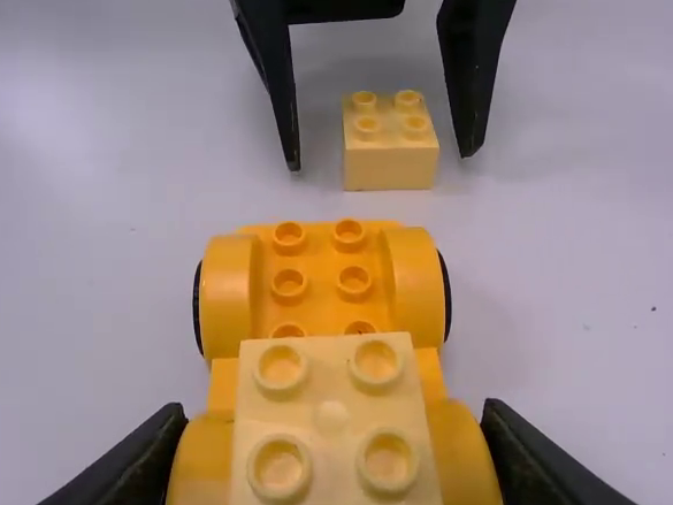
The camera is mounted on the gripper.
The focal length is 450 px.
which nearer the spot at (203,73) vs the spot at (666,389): spot at (666,389)
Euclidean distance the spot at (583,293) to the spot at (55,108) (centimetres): 23
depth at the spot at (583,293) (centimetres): 14
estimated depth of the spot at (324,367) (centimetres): 8
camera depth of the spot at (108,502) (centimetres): 6
